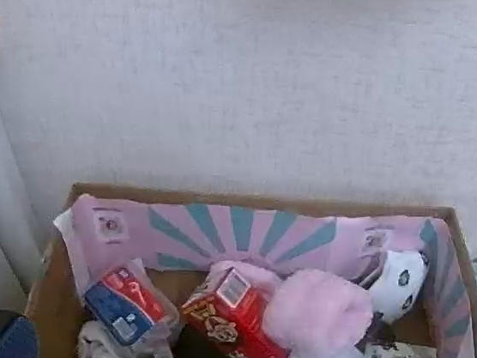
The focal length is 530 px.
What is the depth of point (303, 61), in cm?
37.5
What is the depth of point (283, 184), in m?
0.450
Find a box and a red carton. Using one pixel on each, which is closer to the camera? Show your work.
Box: pixel (110, 225), depth ≈ 47.5 cm
Red carton: pixel (224, 306), depth ≈ 40.1 cm
Compare the depths: 40.1 < 47.5
Closer to the camera: red carton
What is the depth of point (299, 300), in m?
0.384
